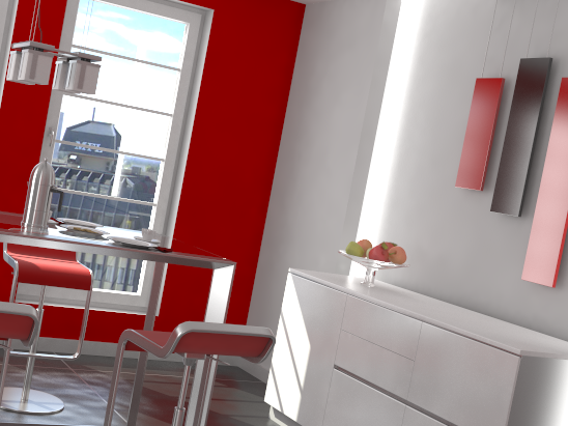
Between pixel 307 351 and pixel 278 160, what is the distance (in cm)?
188

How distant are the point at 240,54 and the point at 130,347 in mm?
3309

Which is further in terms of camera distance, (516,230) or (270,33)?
(270,33)

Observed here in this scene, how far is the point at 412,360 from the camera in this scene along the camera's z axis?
428 centimetres

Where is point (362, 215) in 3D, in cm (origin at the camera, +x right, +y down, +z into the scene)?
(49, 1, 593)

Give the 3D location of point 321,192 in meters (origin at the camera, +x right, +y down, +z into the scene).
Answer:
(0.24, -0.13, 5.97)

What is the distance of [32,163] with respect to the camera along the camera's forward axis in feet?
18.5

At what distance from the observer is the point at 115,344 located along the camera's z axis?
6.06m

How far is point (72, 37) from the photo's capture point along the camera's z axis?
18.9ft

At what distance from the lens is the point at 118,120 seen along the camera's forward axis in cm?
602

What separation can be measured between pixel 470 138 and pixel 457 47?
615 millimetres

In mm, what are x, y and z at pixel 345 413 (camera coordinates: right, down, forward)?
(304, 999, 4646)

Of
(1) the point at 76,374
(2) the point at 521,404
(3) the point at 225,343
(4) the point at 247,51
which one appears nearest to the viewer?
(3) the point at 225,343

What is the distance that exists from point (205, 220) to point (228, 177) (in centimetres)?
33

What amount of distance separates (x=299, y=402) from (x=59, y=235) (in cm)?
199

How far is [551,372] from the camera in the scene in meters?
3.84

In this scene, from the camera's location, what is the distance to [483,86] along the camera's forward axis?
506cm

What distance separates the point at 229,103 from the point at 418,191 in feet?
5.02

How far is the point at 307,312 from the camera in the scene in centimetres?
506

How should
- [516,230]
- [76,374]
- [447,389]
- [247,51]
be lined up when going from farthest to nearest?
1. [247,51]
2. [76,374]
3. [516,230]
4. [447,389]

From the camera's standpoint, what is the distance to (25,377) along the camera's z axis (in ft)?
15.2

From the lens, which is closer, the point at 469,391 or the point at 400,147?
the point at 469,391
